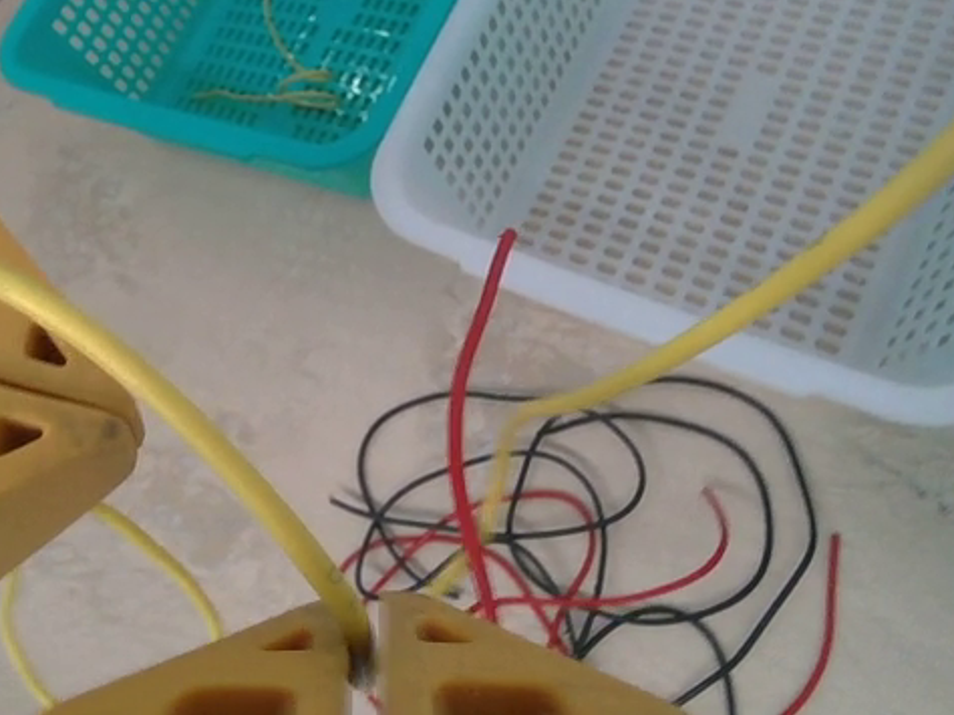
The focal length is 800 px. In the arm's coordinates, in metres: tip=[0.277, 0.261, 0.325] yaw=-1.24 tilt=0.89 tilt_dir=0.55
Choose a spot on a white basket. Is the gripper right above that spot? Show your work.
White basket: at (683, 65)
Going straight down, the gripper lands at: (545, 666)
Error right in the image ≈ 0.104 m
Error up in the image ≈ 0.318 m
Image right, in the arm's axes = (cos(yaw), sin(yaw)) = (cos(-1.24), sin(-1.24)) = (0.325, -0.946)
Image up, in the arm's axes = (-sin(yaw), cos(yaw)) = (0.946, 0.325)
Move = error right * image right + error up * image up = 0.104 * (0.325, -0.946) + 0.318 * (0.946, 0.325) = (0.335, 0.005) m
Goal = tip + move = (0.277, 0.261) + (0.335, 0.005) = (0.612, 0.266) m
Length of the move = sqrt(0.335^2 + 0.005^2) = 0.335 m
Lined up (within 0.02 m)? 0.335 >= 0.02, so no
